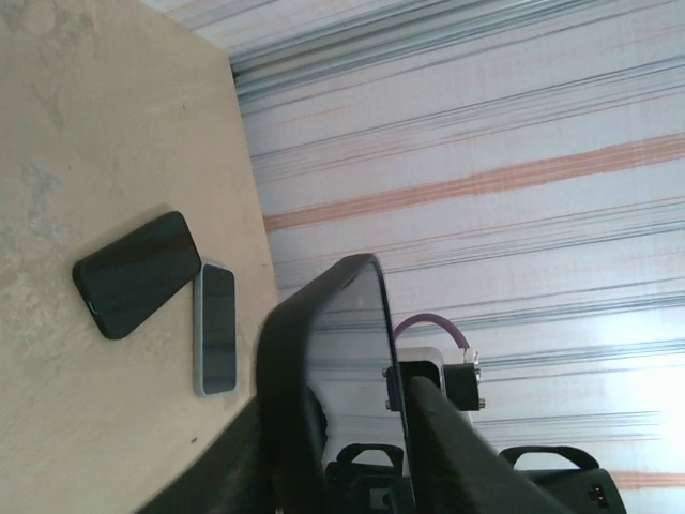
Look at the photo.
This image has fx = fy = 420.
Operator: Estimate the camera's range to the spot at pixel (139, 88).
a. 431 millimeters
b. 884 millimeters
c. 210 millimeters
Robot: a
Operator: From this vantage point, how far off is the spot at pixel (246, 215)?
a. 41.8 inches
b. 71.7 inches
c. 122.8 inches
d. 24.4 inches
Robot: d
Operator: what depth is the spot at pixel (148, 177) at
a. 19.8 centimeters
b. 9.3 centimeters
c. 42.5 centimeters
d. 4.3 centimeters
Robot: c
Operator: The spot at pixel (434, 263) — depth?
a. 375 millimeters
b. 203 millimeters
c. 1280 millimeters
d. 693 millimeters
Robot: d
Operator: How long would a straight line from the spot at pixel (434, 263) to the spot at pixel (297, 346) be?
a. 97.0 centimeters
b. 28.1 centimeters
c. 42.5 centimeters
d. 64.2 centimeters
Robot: d
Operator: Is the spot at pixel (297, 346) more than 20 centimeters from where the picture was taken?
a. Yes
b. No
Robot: b
